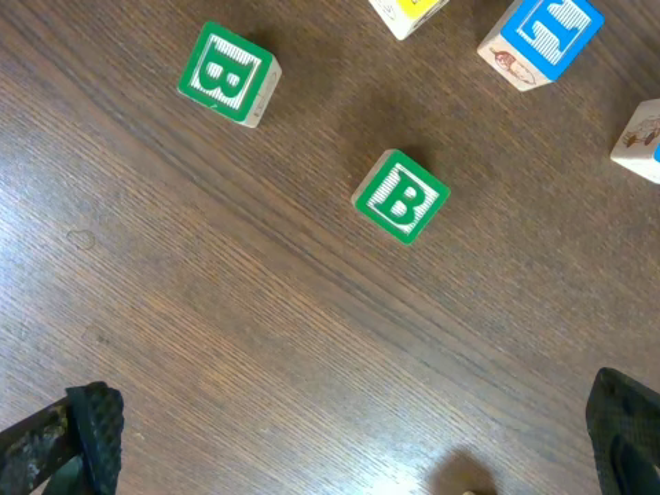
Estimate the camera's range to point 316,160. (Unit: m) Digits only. 0.215
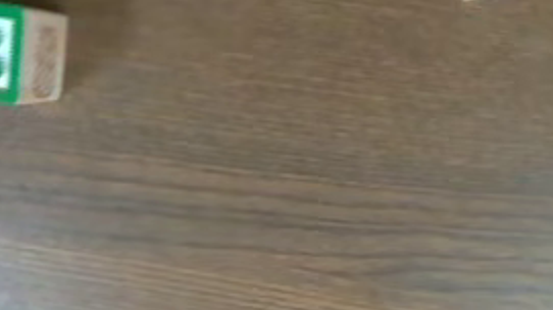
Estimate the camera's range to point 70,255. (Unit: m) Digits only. 0.258
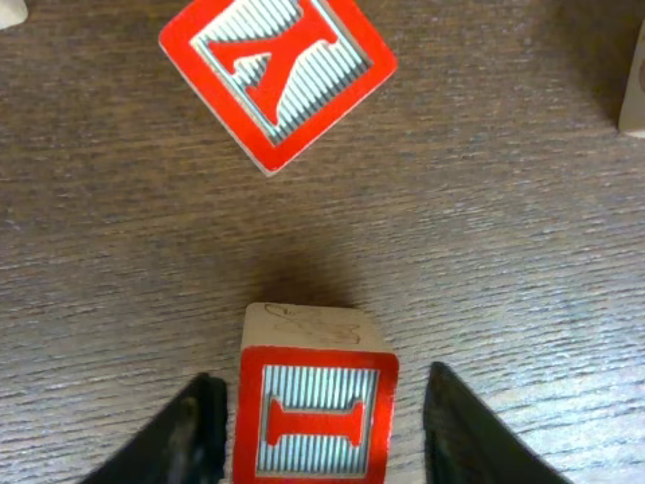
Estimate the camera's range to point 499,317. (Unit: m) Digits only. 0.118
